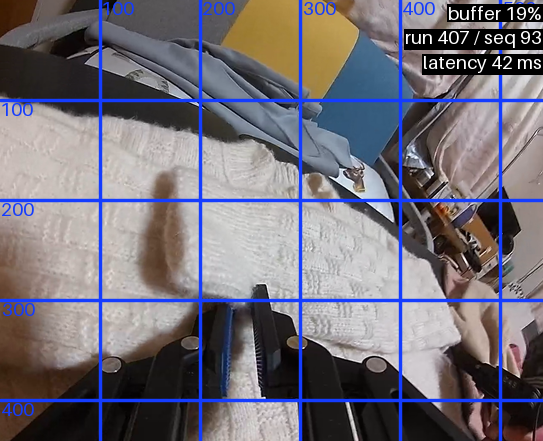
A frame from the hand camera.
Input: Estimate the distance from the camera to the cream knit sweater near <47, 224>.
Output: roughly 8.0 cm
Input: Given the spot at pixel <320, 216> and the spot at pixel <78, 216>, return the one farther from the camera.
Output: the spot at pixel <320, 216>
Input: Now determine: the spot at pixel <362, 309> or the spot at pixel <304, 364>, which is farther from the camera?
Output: the spot at pixel <362, 309>
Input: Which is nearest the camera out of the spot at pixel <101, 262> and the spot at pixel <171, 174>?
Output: the spot at pixel <101, 262>
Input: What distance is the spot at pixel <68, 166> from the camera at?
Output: roughly 10.1 cm
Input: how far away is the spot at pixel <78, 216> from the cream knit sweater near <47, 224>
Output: roughly 1.6 cm
